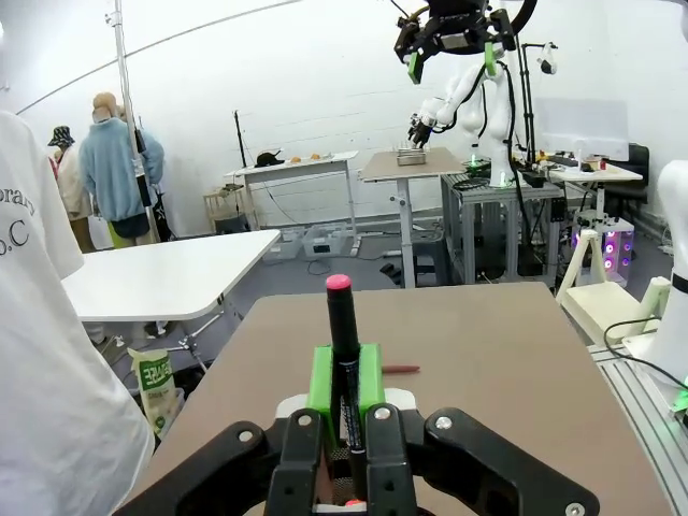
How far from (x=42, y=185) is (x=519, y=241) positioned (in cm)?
265.7

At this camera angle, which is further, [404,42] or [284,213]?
[284,213]

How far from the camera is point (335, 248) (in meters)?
3.67

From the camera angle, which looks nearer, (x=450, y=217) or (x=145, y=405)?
(x=145, y=405)

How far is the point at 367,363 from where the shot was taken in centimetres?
13.7

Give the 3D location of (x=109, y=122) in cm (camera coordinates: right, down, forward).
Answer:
(-153.8, -93.2, 207.6)

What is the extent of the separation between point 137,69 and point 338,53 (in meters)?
2.50

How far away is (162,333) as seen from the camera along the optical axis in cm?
256.4

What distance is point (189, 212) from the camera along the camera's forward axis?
4.54 meters

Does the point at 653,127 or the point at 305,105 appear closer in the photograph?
the point at 653,127

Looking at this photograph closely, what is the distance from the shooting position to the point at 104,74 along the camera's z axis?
3937 mm

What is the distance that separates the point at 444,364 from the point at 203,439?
34.9 centimetres

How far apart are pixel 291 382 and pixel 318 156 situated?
3138 mm

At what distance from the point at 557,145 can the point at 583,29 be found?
235.4cm

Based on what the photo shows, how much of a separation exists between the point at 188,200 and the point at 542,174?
3.90 meters

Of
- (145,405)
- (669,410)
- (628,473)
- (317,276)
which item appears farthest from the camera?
(317,276)

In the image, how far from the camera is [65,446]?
377 mm

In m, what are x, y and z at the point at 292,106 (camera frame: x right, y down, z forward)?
(-0.580, -1.709, 3.930)

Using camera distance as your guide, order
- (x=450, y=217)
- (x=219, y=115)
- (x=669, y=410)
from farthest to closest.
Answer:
(x=219, y=115)
(x=450, y=217)
(x=669, y=410)

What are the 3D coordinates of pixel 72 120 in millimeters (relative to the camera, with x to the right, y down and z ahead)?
(-3826, -2025, 4218)

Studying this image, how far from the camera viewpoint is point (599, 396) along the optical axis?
0.42 metres

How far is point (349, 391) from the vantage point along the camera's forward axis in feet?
0.46

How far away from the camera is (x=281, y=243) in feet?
12.22
